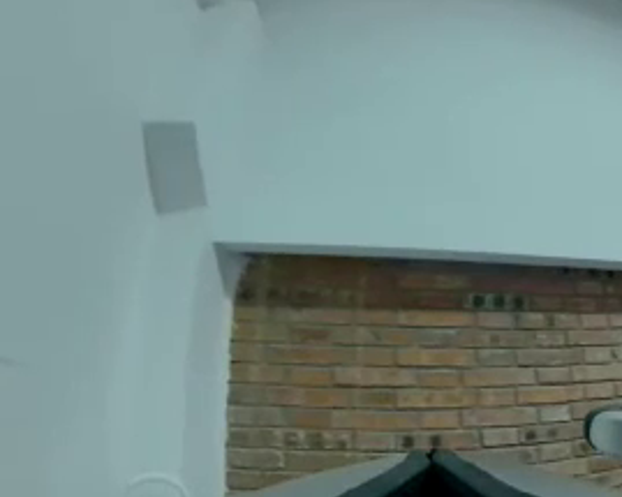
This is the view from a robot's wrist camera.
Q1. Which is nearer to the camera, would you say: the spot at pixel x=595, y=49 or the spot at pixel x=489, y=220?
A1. the spot at pixel x=489, y=220

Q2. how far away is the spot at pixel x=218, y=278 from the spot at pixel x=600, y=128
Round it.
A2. 135 cm

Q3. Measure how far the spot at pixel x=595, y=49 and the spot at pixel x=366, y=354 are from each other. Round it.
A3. 156 cm

